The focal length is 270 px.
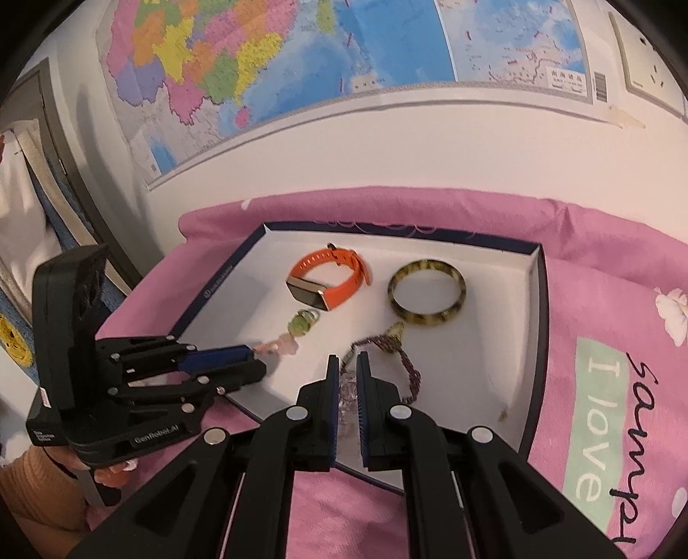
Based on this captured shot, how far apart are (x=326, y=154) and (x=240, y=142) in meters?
0.150

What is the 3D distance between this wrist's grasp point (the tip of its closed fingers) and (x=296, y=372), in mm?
73

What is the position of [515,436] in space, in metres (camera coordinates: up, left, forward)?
(-0.077, -0.094, 0.109)

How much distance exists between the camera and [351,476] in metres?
0.129

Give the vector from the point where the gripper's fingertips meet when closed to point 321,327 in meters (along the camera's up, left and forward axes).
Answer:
(0.012, 0.020, 0.080)

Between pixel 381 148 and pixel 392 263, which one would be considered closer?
pixel 392 263

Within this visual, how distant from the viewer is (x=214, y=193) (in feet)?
1.432

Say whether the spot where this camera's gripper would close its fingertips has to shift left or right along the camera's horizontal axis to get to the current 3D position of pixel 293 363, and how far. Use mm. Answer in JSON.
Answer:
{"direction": "left", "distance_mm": 40}

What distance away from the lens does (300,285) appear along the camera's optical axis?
0.696 feet

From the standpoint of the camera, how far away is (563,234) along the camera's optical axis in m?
0.187

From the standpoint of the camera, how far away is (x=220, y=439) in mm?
60

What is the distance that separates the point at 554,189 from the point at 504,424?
222 mm

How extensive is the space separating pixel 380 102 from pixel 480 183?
0.130 m

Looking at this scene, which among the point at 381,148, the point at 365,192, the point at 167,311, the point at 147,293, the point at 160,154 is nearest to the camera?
the point at 381,148

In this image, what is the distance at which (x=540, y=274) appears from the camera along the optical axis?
0.152 meters

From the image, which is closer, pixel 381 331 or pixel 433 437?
pixel 433 437

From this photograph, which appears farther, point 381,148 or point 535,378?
point 381,148

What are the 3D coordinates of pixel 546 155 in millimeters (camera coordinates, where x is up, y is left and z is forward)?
(134, -188, 166)

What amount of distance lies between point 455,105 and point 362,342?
22.8 centimetres

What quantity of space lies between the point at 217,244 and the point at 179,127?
0.252m

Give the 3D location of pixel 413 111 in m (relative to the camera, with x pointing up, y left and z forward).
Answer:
(0.182, -0.067, 0.205)

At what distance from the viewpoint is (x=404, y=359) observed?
16.4 cm

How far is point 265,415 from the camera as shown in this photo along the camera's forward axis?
17.1 centimetres

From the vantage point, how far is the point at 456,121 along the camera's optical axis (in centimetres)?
19.3

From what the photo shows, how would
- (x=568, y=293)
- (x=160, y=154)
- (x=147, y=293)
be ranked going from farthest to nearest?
1. (x=160, y=154)
2. (x=147, y=293)
3. (x=568, y=293)

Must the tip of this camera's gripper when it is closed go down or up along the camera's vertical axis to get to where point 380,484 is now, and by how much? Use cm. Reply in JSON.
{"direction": "down", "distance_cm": 6.6}

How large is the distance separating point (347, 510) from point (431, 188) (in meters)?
0.289
